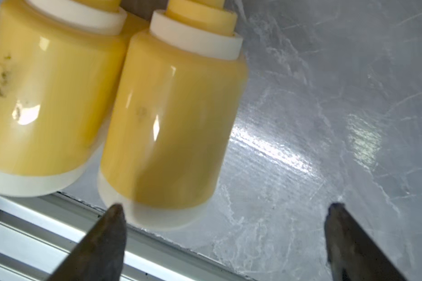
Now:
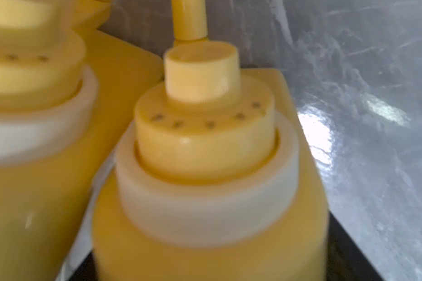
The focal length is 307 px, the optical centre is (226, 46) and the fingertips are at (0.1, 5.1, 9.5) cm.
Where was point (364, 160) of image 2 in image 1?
[297, 106]
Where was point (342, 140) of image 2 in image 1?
[280, 91]
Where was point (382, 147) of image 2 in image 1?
[308, 97]
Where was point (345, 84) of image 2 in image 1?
[281, 49]
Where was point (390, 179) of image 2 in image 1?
[315, 121]
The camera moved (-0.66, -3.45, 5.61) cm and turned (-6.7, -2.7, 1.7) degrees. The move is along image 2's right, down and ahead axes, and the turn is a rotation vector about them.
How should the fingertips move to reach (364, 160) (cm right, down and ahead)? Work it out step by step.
In image 1: (297, 106)
Lens distortion: small
Corrected for the turn = (297, 106) rotated by (6.7, 2.7, -1.7) degrees = (312, 68)
Shift in y = 68 - 160 = -92 px
Pixels from centre = 68 - 46 = 22 px
Depth = (focal length · move down - pixels from centre · move ahead) / shift = (307 · (-3.45) - 22 · 5.61) / (-92) = (-1059.15 - 123.42) / (-92) = -1182.57 / (-92) = 12.9 cm
Right of the camera ≈ 5.8 cm
Down from the camera ≈ 4.4 cm
From the fingertips = (right, down, depth) - fingertips = (5.8, 4.4, 12.9) - (0.1, 5.1, 9.5) = (5.7, -0.7, 3.4) cm
Would closing now pinch that exact spot? no
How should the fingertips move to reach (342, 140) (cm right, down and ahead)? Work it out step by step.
In image 1: (280, 91)
Lens distortion: small
Corrected for the turn = (280, 91) rotated by (6.7, 2.7, -1.7) degrees = (295, 53)
Shift in y = 53 - 140 = -87 px
Pixels from centre = 53 - 46 = 7 px
Depth = (focal length · move down - pixels from centre · move ahead) / shift = (307 · (-3.45) - 7 · 5.61) / (-87) = (-1059.15 - 39.27) / (-87) = -1098.42 / (-87) = 12.6 cm
Right of the camera ≈ 4.8 cm
Down from the camera ≈ 3.6 cm
From the fingertips = (right, down, depth) - fingertips = (4.8, 3.6, 12.6) - (0.1, 5.1, 9.5) = (4.7, -1.5, 3.1) cm
Would closing now pinch that exact spot? no
